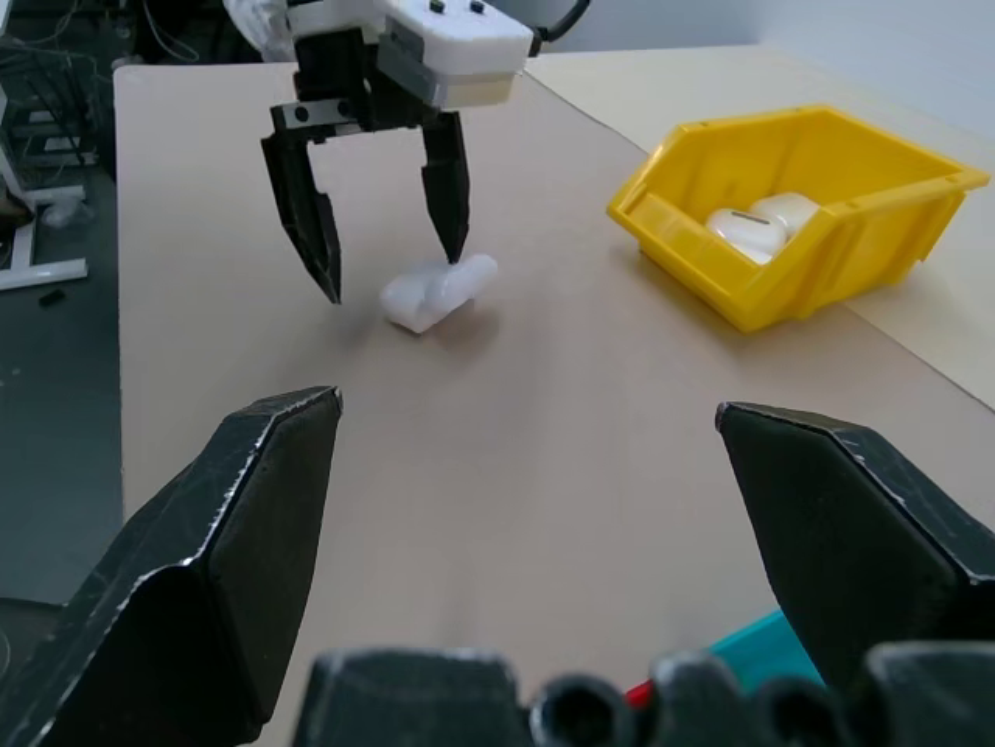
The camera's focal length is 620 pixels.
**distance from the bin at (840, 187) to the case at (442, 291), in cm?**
roughly 28.3 centimeters

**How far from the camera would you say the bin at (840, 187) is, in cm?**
roughly 39.3 centimeters

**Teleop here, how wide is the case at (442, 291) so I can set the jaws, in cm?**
roughly 2.6 centimeters

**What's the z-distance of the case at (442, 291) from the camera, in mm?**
roughly 291 millimeters

